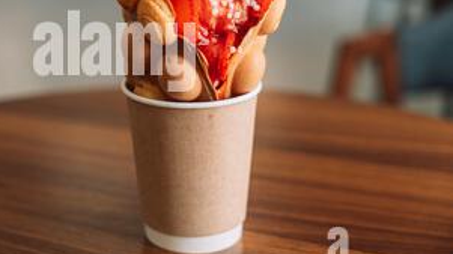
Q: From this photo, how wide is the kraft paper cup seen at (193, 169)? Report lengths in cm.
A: Close to 9.4 centimetres.
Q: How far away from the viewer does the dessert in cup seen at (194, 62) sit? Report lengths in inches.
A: Approximately 32.0 inches.
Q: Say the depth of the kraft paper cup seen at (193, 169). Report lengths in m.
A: Around 0.845 metres.
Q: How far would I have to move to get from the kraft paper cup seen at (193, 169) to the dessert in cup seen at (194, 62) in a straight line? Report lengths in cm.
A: Just about 7.4 centimetres.
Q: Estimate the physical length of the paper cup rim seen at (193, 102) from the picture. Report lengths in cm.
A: Somewhere around 7.8 centimetres.
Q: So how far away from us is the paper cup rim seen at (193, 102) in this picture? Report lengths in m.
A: Roughly 0.826 metres from the viewpoint.
